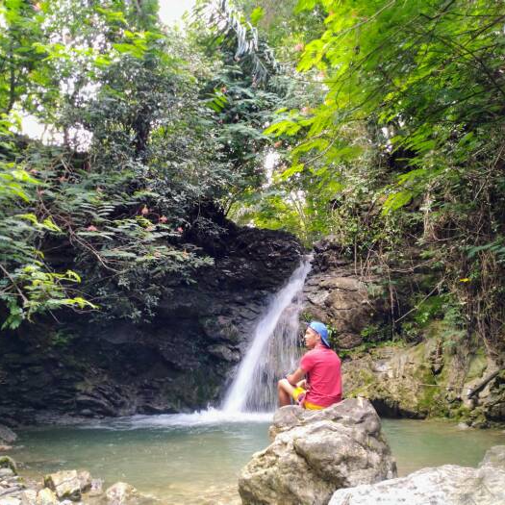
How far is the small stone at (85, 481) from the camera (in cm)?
499.8
